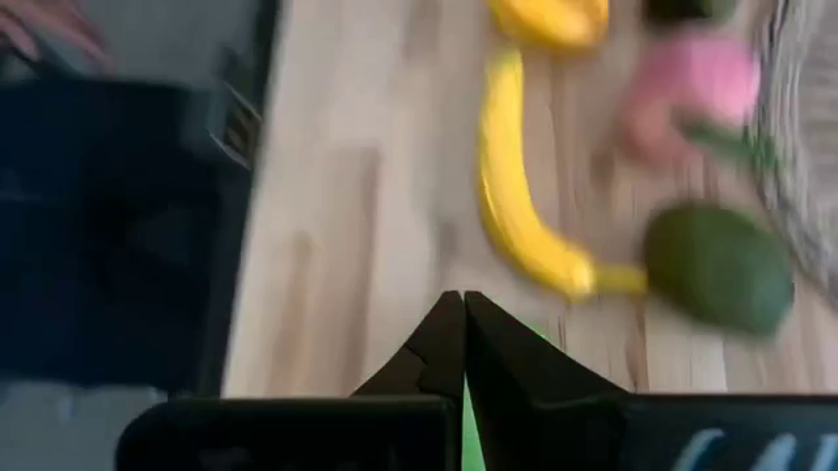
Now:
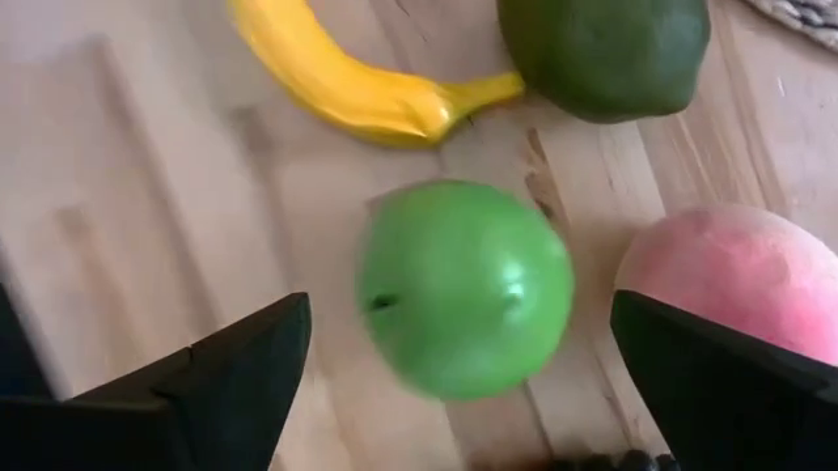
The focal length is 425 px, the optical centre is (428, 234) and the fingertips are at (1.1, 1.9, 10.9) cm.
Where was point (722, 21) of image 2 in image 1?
[805, 300]
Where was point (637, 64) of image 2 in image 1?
[742, 301]
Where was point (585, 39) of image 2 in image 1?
[706, 275]
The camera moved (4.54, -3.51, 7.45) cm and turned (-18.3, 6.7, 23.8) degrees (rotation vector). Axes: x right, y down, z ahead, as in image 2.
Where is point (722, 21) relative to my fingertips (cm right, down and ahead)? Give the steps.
Match in image 1: (805, 300)
Lens distortion: small, but there's too little parallax to triangulate reliably
Depth by eye ≈ 18.6 cm
Right of the camera ≈ 13.0 cm
Down from the camera ≈ -9.5 cm
Offset = (right, down, depth) - fingertips = (13.0, -9.5, 18.6) - (1.1, 1.9, 10.9) = (11.9, -11.4, 7.7) cm
Between the fingers? no
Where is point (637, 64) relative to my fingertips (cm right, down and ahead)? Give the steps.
Match in image 1: (742, 301)
Lens distortion: small, but there's too little parallax to triangulate reliably
Depth by eye ≈ 13.9 cm
Right of the camera = (x - centre x) × depth / focal length = (637 - 428) × 13.9 / 425 = 6.8 cm
Down from the camera = (y - centre y) × depth / focal length = (64 - 234) × 13.9 / 425 = -5.6 cm
Offset = (right, down, depth) - fingertips = (6.8, -5.6, 13.9) - (1.1, 1.9, 10.9) = (5.7, -7.5, 3.0) cm
Between the fingers? no
